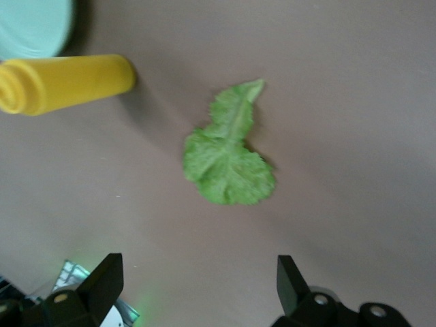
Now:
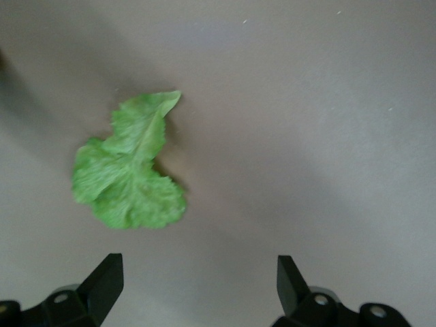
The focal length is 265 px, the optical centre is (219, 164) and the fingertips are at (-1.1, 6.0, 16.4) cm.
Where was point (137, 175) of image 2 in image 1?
[231, 155]
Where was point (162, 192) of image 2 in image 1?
[253, 169]
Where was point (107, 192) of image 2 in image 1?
[209, 172]
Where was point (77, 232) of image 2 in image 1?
[187, 208]
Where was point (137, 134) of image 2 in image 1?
[230, 120]
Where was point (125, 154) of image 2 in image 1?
[221, 138]
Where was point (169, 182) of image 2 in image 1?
[259, 159]
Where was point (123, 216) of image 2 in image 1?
[222, 192]
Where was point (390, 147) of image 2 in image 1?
out of view
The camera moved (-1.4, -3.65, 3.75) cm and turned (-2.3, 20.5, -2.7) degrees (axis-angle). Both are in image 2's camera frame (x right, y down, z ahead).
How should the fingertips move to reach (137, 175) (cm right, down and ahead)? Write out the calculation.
In image 1: (231, 155)
Lens distortion: small
Without the rotation = (231, 155) rotated by (2.3, -20.5, 2.7) degrees = (134, 142)
Parallax in y = 142 - 175 = -33 px
Pixels from centre = 142 - 164 = -22 px
Depth = (focal length * move down - pixels from centre * move ahead) / parallax = (265 * (-3.65) - (-22) * 3.75) / (-33) = (-967.25 - (-82.5)) / (-33) = -884.75 / (-33) = 26.8 cm
Right of the camera = (x - centre x) * depth / focal length = (137 - 219) * 26.8 / 265 = -8.3 cm
Down from the camera = (y - centre y) * depth / focal length = (175 - 164) * 26.8 / 265 = 1.1 cm
Offset = (right, down, depth) - fingertips = (-8.3, 1.1, 26.8) - (-1.1, 6.0, 16.4) = (-7.2, -4.9, 10.4) cm
Between the fingers? no
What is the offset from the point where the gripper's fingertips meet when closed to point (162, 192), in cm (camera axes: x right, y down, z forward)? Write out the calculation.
In image 1: (253, 169)
Lens distortion: small
Without the rotation = (253, 169) rotated by (2.3, -20.5, 2.7) degrees = (157, 158)
Parallax in y = 158 - 192 = -34 px
Pixels from centre = 158 - 164 = -6 px
Depth = (focal length * move down - pixels from centre * move ahead) / parallax = (265 * (-3.65) - (-6) * 3.75) / (-34) = (-967.25 - (-22.5)) / (-34) = -944.75 / (-34) = 27.8 cm
Right of the camera = (x - centre x) * depth / focal length = (162 - 219) * 27.8 / 265 = -6.0 cm
Down from the camera = (y - centre y) * depth / focal length = (192 - 164) * 27.8 / 265 = 2.9 cm
Offset = (right, down, depth) - fingertips = (-6.0, 2.9, 27.8) - (-1.1, 6.0, 16.4) = (-4.9, -3.1, 11.4) cm
Between the fingers? no
